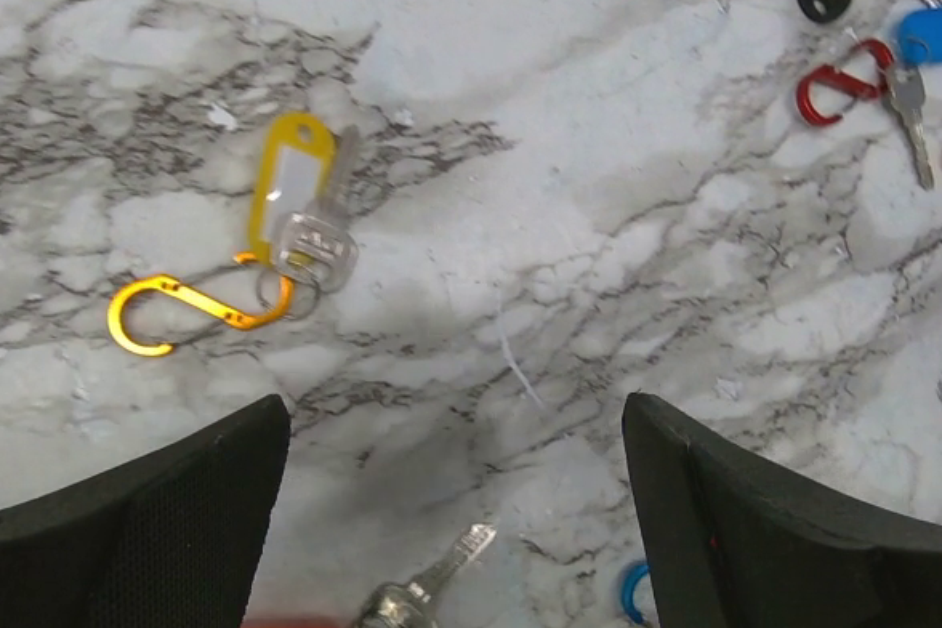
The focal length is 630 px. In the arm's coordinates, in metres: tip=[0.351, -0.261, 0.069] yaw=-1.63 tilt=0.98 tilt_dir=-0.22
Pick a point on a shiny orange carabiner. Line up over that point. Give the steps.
Shiny orange carabiner: at (162, 282)
Going straight down, the gripper lands at: (423, 402)
Error right in the picture ≈ -0.077 m
Error up in the picture ≈ 0.035 m
Picture right, in the arm's axes = (cos(yaw), sin(yaw)) = (cos(-1.63), sin(-1.63)) = (-0.059, -0.998)
Picture up, in the arm's axes = (-sin(yaw), cos(yaw)) = (0.998, -0.059)
Move = error right · picture right + error up · picture up = -0.077 · (-0.059, -0.998) + 0.035 · (0.998, -0.059) = (0.039, 0.075) m
Goal = tip + move = (0.351, -0.261) + (0.039, 0.075) = (0.390, -0.186) m
Length of the move = √(0.039² + 0.075²) = 0.085 m
Lined up before moving (within 0.02 m)? 0.085 ≥ 0.02, so no
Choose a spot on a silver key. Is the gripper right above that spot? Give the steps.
Silver key: at (905, 88)
Going straight down, the gripper lands at: (423, 402)
Error right in the picture ≈ 0.191 m
Error up in the picture ≈ 0.123 m
Picture right, in the arm's axes = (cos(yaw), sin(yaw)) = (cos(-1.63), sin(-1.63)) = (-0.059, -0.998)
Picture up, in the arm's axes = (-sin(yaw), cos(yaw)) = (0.998, -0.059)
Move = error right · picture right + error up · picture up = 0.191 · (-0.059, -0.998) + 0.123 · (0.998, -0.059) = (0.111, -0.198) m
Goal = tip + move = (0.351, -0.261) + (0.111, -0.198) = (0.462, -0.459) m
Length of the move = √(0.111² + (-0.198)²) = 0.227 m
Lined up (within 0.02 m)? 0.227 ≥ 0.02, so no
